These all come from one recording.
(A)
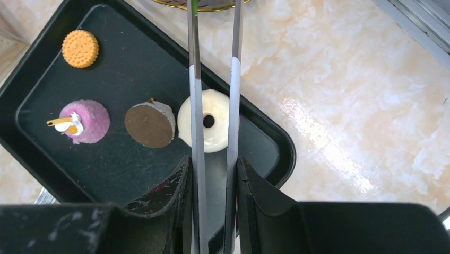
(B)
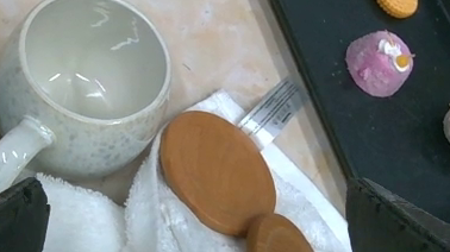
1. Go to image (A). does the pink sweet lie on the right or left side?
left
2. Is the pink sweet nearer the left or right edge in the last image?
right
